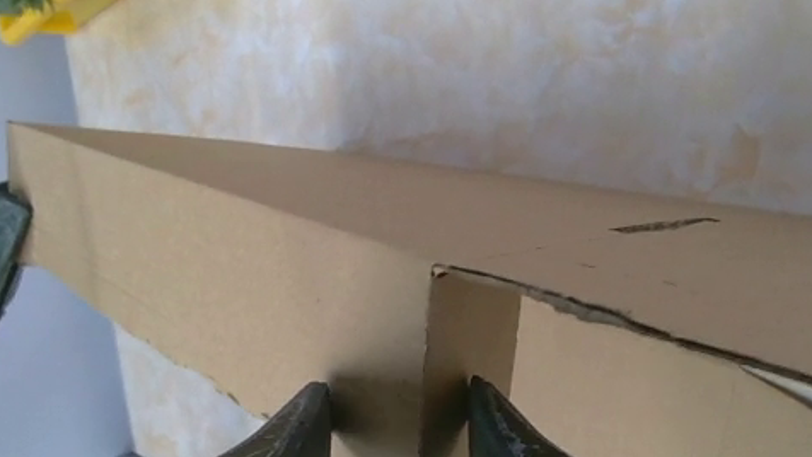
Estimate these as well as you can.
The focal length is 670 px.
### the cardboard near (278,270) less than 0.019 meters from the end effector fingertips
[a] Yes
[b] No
[b] No

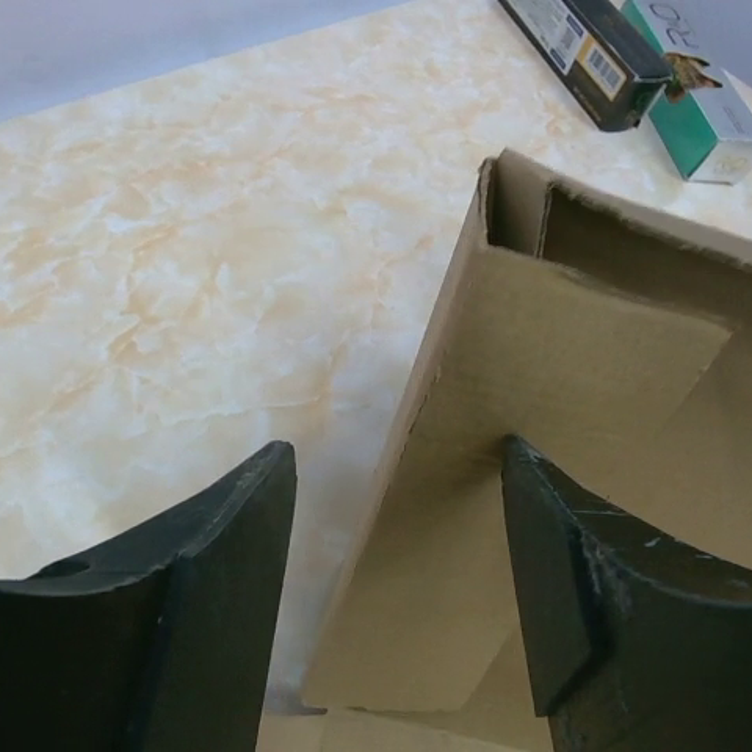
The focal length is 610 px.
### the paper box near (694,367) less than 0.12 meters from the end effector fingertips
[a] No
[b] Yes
[b] Yes

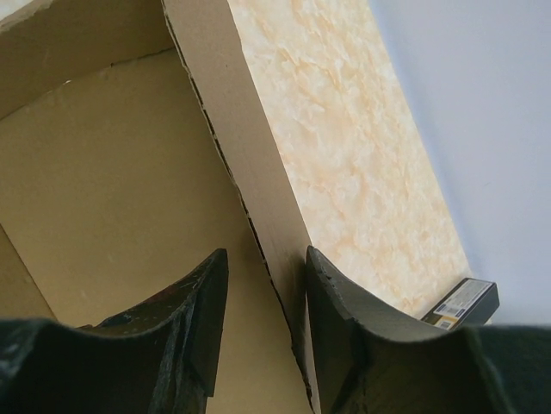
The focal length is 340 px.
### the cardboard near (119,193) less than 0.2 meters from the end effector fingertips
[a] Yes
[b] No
[a] Yes

